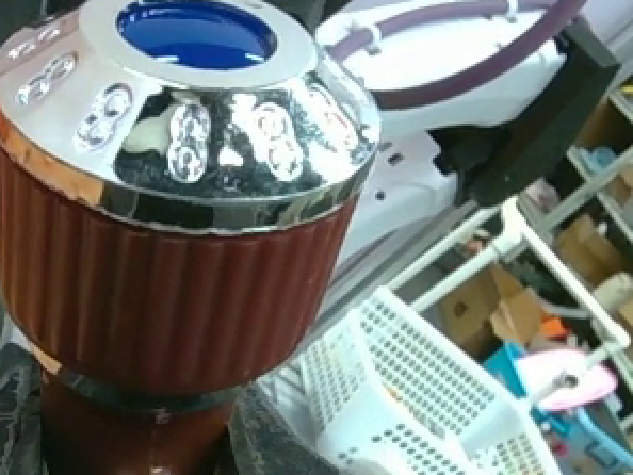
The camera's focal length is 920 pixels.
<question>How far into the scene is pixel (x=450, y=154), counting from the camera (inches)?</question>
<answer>The depth is 20.9 in.</answer>
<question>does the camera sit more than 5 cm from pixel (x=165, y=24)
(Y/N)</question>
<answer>Y</answer>
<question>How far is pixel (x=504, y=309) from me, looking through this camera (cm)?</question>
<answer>Maybe 434.0 cm.</answer>
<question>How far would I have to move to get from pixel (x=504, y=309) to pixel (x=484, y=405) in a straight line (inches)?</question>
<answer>That's roughly 127.6 in.</answer>
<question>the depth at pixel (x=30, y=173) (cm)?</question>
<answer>Estimated at 7.5 cm.</answer>
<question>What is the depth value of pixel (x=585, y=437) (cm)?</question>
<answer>Looks like 390.0 cm.</answer>
